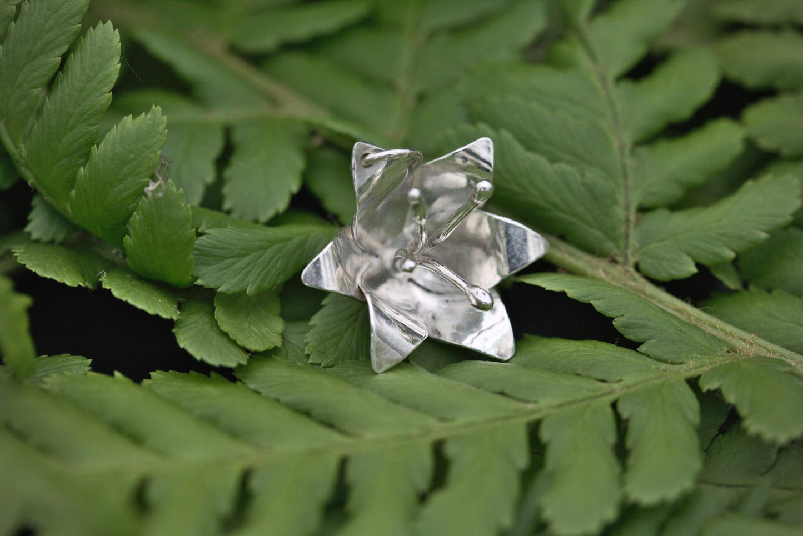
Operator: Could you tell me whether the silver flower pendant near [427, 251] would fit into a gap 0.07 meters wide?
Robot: Yes
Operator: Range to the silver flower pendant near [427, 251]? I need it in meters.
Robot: 0.113
